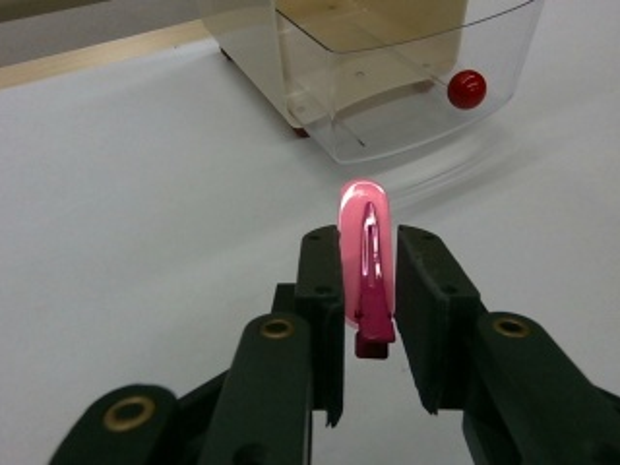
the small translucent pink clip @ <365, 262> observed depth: 10.5 centimetres.
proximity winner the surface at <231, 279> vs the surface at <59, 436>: The surface at <59, 436>.
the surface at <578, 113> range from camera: 27.4 centimetres.
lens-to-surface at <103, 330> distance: 18.9 centimetres.
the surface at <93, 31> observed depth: 188.8 centimetres.
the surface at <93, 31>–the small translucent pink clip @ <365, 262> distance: 221.0 centimetres.
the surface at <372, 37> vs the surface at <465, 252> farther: The surface at <372, 37>.
